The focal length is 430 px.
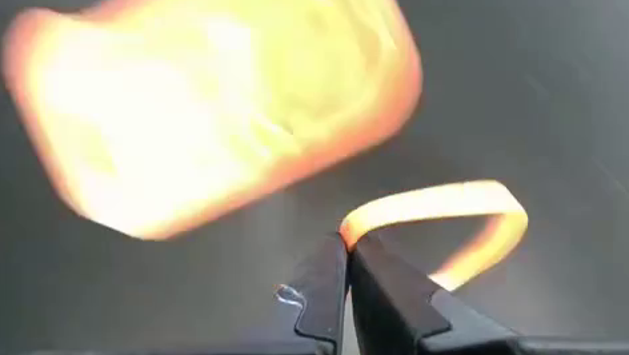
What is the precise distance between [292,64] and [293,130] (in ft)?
0.105

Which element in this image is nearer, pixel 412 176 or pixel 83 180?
pixel 83 180

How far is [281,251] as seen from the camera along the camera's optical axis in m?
0.245

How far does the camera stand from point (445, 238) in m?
0.232

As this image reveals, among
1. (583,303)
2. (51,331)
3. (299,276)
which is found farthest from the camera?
(51,331)

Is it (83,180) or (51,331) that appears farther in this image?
(51,331)

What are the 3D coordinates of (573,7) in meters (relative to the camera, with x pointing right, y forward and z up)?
(0.132, 0.221, 0.087)

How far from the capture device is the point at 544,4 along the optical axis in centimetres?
22.3

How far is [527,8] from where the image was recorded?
0.736 ft

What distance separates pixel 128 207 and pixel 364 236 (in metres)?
0.139

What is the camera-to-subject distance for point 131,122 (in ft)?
0.683

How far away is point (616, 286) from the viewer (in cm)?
22.0

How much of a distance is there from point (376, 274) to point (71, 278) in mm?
250

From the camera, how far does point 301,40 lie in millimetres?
212

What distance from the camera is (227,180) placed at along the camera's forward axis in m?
0.208

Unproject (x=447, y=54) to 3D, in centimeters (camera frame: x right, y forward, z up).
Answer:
(7.0, 23.0, 6.5)

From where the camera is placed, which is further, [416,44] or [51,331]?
[51,331]

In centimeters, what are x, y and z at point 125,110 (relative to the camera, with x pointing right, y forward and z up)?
(-9.1, 20.9, 3.3)

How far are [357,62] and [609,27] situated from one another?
0.427 ft

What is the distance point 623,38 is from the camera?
8.59 inches

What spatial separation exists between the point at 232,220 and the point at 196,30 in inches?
4.09

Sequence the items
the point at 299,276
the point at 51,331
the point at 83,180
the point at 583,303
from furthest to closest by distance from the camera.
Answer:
1. the point at 51,331
2. the point at 583,303
3. the point at 83,180
4. the point at 299,276

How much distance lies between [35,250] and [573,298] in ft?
1.028
